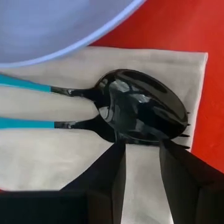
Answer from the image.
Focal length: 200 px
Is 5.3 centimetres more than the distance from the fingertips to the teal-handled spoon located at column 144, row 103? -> Yep.
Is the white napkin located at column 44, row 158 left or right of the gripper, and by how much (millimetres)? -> Maybe 69 millimetres left.
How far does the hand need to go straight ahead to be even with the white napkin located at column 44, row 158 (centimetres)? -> 3 centimetres.
